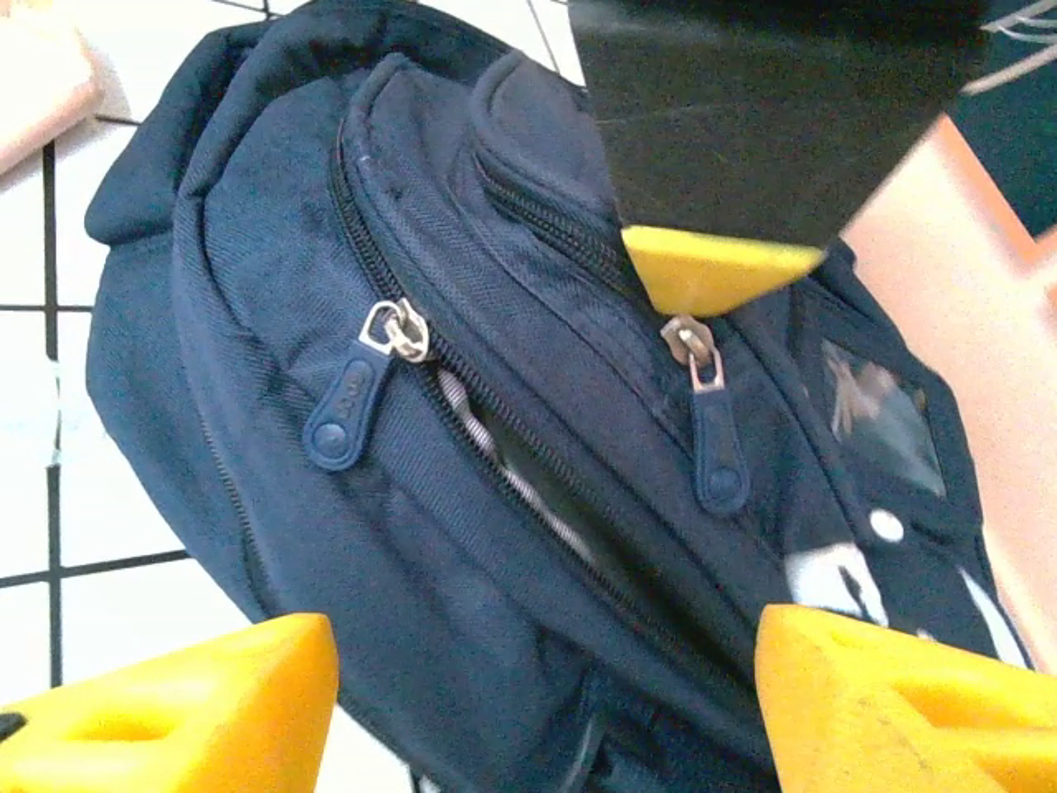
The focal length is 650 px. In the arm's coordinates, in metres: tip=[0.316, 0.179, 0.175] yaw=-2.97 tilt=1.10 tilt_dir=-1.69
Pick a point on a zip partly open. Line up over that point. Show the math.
Zip partly open: pixel (529, 479)
Spot straight below the gripper: (363, 715)
Offset right in the image ≈ 0.019 m
Offset up in the image ≈ 0.046 m
Image right, in the arm's axes = (cos(yaw), sin(yaw)) = (cos(-2.97), sin(-2.97)) = (-0.985, -0.171)
Image up, in the arm's axes = (-sin(yaw), cos(yaw)) = (0.171, -0.985)
Move = offset right * image right + offset up * image up = 0.019 * (-0.985, -0.171) + 0.046 * (0.171, -0.985) = (-0.011, -0.049) m
New position = tip + move = (0.316, 0.179) + (-0.011, -0.049) = (0.305, 0.130) m
Length of the move = sqrt((-0.011)^2 + (-0.049)^2) = 0.050 m
Already lined up (within 0.02 m)? 0.050 >= 0.02, so no
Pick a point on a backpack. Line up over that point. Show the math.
Backpack: pixel (248, 248)
Spot straight below the gripper: (363, 715)
Offset right in the image ≈ -0.053 m
Offset up in the image ≈ 0.096 m
Image right, in the arm's axes = (cos(yaw), sin(yaw)) = (cos(-2.97), sin(-2.97)) = (-0.985, -0.171)
Image up, in the arm's axes = (-sin(yaw), cos(yaw)) = (0.171, -0.985)
Move = offset right * image right + offset up * image up = -0.053 * (-0.985, -0.171) + 0.096 * (0.171, -0.985) = (0.069, -0.085) m
New position = tip + move = (0.316, 0.179) + (0.069, -0.085) = (0.385, 0.094) m
Length of the move = sqrt(0.069^2 + (-0.085)^2) = 0.109 m
Already lined up (within 0.02 m)? 0.109 >= 0.02, so no
